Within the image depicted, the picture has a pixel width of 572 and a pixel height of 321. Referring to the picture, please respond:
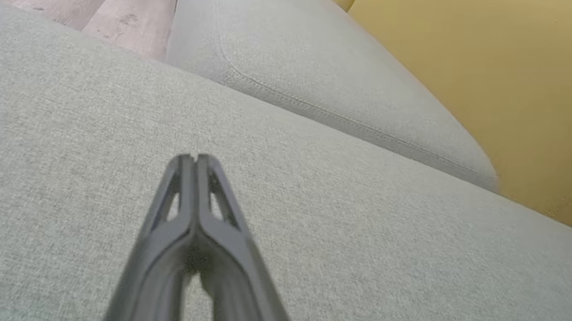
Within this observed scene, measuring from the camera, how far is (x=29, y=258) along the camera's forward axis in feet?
0.502

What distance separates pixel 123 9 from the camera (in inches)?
57.20

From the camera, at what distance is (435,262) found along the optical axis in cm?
31.0

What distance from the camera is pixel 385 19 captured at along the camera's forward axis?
4.537 ft

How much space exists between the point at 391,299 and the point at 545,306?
15.5cm

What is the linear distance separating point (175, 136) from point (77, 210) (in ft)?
0.333

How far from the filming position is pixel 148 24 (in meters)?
1.469

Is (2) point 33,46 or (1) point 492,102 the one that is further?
(1) point 492,102

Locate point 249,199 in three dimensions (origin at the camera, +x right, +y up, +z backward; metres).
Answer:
(-0.023, -0.024, -0.258)

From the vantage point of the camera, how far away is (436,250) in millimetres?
325

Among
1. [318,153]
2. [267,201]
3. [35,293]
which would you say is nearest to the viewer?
[35,293]

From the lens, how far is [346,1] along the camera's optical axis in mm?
1678

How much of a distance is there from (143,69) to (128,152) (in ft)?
0.461

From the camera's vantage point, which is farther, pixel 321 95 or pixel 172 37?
pixel 172 37

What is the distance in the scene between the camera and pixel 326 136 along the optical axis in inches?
16.67

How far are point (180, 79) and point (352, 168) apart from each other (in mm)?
172

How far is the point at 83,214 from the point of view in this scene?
0.182 metres

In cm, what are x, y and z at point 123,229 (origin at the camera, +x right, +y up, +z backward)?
(-7.7, -3.4, -18.9)

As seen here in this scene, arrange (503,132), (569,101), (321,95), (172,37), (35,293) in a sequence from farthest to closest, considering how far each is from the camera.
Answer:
(172,37), (503,132), (569,101), (321,95), (35,293)

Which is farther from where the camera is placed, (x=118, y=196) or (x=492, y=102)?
(x=492, y=102)

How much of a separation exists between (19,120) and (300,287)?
0.589 ft

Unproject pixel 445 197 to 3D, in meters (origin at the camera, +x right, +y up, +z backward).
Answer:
(0.147, -0.034, -0.430)

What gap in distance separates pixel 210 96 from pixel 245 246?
1.000 ft
